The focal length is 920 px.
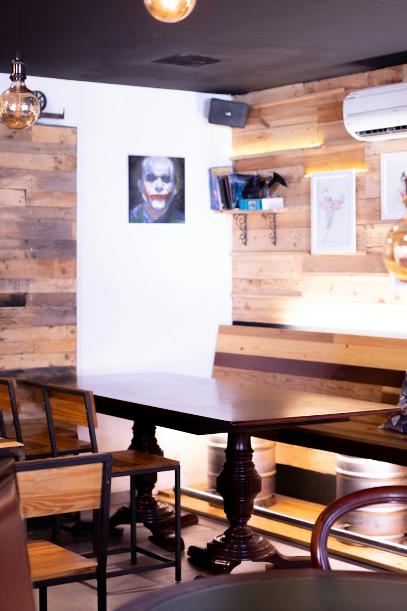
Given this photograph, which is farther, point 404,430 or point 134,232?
point 134,232

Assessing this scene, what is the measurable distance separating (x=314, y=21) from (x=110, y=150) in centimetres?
201

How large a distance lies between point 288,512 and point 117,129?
271 cm

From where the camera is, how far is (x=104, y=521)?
296 centimetres

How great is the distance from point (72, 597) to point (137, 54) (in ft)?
9.65

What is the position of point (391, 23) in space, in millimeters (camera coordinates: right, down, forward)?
(912, -1371, 4514)

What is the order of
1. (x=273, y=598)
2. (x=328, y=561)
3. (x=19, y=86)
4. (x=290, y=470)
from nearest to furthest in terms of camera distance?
(x=273, y=598)
(x=328, y=561)
(x=19, y=86)
(x=290, y=470)

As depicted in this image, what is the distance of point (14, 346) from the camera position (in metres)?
5.67

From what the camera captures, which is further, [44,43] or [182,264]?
[182,264]

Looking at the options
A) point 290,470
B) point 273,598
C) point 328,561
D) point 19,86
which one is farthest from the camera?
point 290,470

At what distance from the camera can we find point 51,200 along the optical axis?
577cm

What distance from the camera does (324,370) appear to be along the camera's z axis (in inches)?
224

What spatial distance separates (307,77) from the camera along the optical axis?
591 cm

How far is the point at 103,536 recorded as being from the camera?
9.67 ft

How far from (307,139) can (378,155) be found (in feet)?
2.20

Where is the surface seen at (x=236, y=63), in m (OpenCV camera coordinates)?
(0.19, -1.43, 5.46)

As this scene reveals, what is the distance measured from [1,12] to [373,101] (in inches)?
83.8

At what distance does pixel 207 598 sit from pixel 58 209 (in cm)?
429

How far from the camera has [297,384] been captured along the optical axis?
587cm

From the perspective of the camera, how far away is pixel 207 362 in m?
6.58

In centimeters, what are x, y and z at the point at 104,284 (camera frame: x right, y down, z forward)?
(-65, -14, 611)

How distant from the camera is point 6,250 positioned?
5643mm
